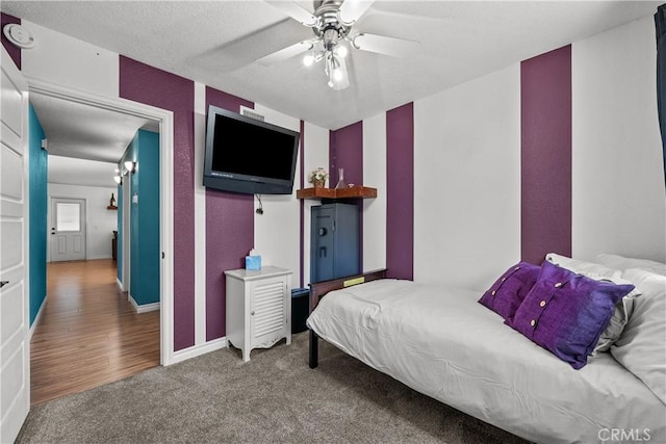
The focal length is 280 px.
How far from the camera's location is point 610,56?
1.86m

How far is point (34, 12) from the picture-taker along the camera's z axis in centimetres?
170

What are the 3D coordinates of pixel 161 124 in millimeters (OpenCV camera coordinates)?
(-1446, -826, 2389)

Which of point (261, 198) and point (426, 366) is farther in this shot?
point (261, 198)

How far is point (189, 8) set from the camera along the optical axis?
167 cm

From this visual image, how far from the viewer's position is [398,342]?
1713 mm

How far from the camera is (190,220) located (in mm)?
2543

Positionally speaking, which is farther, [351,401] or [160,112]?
[160,112]

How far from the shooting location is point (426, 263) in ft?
9.20

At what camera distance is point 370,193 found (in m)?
3.16

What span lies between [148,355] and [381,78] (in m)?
3.25

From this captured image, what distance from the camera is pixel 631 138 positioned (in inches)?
70.5

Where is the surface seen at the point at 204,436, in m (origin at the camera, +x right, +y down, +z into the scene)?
(-0.72, 1.20, 1.58)

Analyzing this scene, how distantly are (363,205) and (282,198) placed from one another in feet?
3.17

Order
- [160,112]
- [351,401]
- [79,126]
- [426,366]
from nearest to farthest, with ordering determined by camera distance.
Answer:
[426,366], [351,401], [160,112], [79,126]

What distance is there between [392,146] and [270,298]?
2.04 metres

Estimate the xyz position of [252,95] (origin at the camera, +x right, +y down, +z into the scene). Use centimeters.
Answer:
(-80, -126, 281)

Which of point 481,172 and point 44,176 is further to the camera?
point 44,176

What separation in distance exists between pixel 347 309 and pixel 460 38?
2.04m

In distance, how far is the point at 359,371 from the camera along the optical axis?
2.25 meters

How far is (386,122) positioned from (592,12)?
176cm

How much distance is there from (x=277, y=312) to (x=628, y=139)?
2904 millimetres

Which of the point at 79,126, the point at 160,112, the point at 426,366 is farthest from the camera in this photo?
the point at 79,126
